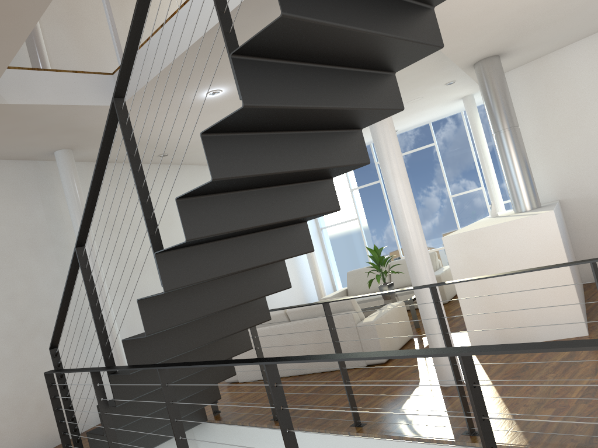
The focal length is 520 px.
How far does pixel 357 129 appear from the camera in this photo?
239 cm

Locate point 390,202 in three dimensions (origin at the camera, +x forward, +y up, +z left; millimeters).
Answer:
(3179, 214, -565)

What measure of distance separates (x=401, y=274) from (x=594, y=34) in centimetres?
331

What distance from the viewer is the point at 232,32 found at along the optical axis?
163cm

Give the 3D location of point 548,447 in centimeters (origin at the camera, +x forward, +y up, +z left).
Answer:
(208, -84, -100)

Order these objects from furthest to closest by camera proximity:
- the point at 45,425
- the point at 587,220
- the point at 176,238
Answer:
1. the point at 176,238
2. the point at 587,220
3. the point at 45,425

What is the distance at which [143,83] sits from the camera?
3.60 m

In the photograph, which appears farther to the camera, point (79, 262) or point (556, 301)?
point (556, 301)

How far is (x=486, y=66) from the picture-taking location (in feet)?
14.5

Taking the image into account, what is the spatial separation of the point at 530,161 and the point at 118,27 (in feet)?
12.9

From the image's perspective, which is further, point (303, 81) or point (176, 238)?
point (176, 238)

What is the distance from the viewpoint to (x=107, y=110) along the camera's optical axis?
388 centimetres

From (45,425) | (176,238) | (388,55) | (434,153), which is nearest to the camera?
(388,55)

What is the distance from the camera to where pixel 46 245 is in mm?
4518

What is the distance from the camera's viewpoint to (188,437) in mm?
3892

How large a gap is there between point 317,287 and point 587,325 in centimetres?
481

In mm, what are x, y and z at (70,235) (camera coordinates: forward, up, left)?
(4752, 20, 2099)

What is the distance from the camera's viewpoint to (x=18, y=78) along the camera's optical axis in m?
3.38

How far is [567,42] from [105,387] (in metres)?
5.19

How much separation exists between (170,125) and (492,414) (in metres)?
3.53

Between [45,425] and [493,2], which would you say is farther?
[45,425]

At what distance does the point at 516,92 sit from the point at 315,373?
336 cm

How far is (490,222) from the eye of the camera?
408 cm
